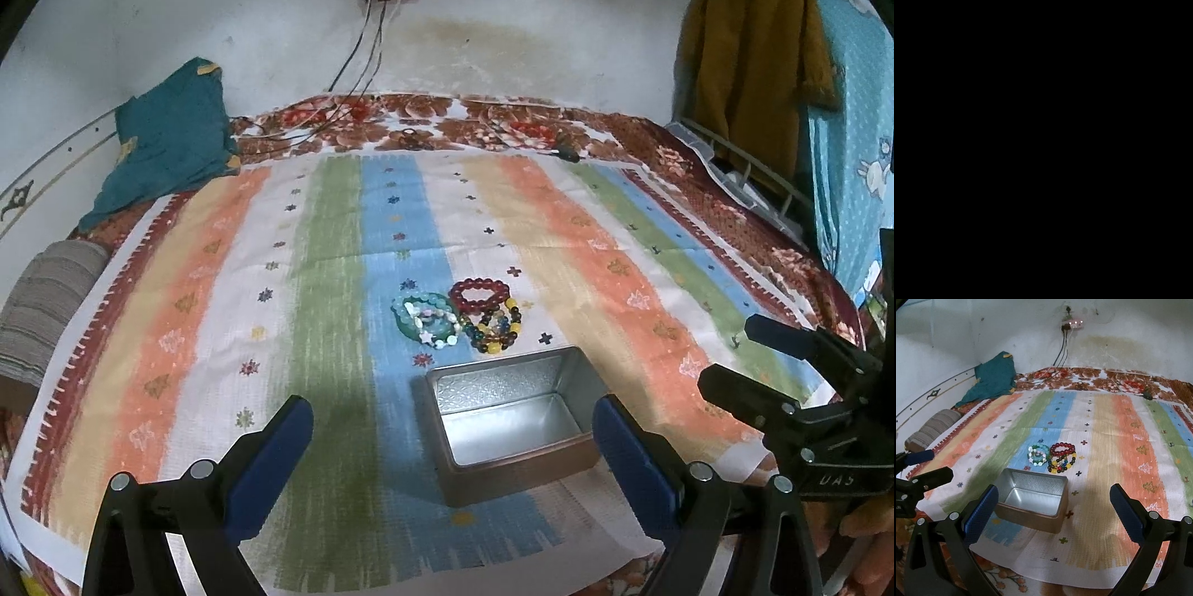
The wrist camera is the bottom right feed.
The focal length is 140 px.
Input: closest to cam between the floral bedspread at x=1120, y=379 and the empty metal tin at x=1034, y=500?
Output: The empty metal tin, it seems.
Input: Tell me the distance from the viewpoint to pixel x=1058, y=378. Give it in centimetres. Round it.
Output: About 95 centimetres.
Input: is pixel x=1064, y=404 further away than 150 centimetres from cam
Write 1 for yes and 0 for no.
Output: 0
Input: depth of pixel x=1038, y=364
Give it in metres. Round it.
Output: Around 1.04 metres.
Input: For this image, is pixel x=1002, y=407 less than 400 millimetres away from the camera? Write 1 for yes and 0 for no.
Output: 0
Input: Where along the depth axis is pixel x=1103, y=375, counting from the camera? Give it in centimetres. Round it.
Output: The depth is 82 centimetres.
